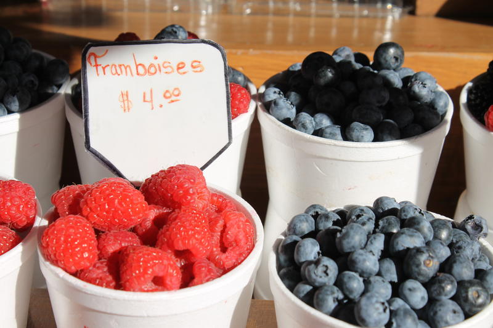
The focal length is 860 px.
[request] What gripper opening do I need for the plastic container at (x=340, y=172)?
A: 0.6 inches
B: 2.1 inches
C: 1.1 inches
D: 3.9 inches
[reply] D: 3.9 inches
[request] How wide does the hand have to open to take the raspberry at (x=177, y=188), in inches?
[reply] 0.8 inches.
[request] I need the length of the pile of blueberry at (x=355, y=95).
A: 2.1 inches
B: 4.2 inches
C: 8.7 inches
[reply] B: 4.2 inches
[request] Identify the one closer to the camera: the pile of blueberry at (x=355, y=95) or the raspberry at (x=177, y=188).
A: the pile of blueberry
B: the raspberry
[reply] B: the raspberry
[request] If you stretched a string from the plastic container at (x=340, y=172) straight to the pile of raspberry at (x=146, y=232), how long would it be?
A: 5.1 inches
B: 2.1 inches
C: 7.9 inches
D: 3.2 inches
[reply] A: 5.1 inches
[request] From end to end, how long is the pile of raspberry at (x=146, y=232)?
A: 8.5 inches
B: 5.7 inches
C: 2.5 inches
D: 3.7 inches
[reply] D: 3.7 inches
